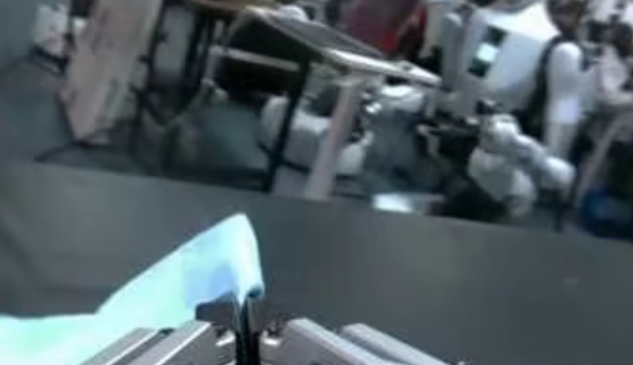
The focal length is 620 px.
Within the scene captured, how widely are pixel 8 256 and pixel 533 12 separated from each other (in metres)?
1.94

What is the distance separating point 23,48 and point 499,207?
281.8 cm

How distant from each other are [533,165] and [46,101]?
2.23 m

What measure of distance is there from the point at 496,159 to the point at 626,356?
5.284ft

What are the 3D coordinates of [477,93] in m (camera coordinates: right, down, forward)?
(0.504, -0.288, 2.094)

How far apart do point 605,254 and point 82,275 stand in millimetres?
685

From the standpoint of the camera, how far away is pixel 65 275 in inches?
16.59

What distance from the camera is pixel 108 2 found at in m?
2.63

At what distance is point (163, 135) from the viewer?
2.39 meters

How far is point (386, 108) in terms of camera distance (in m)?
2.24

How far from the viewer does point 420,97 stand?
2.32m

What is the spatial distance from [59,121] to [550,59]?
80.13 inches

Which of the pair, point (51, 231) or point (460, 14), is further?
point (460, 14)

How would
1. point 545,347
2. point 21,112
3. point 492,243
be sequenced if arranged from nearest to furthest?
1. point 545,347
2. point 492,243
3. point 21,112

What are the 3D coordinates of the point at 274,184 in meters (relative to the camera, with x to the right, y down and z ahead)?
(-0.190, 0.007, 2.696)

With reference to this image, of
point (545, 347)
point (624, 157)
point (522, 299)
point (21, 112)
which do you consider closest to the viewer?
point (545, 347)

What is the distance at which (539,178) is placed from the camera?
76.83 inches

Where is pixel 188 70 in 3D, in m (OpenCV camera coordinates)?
(-0.483, -0.416, 2.262)

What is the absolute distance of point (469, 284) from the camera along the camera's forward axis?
0.64 m

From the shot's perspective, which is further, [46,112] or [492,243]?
[46,112]

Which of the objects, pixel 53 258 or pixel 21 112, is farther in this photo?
pixel 21 112

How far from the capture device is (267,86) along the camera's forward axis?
4.05 m

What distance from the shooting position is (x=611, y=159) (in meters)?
3.80
